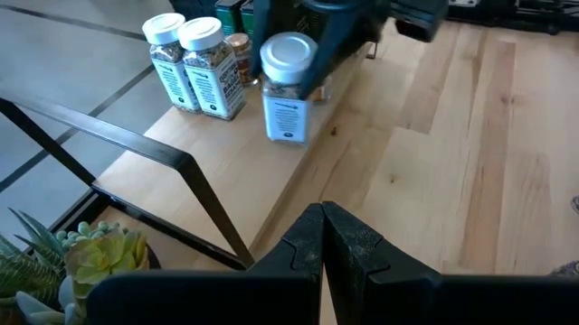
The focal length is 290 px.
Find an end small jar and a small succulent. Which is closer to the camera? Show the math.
End small jar: pixel (288, 50), depth ≈ 22.4 cm
Small succulent: pixel (85, 235), depth ≈ 25.1 cm
Compare the depths: 22.4 < 25.1
Answer: end small jar
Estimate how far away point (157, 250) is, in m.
0.308
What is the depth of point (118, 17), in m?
2.748
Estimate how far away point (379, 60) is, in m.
0.486
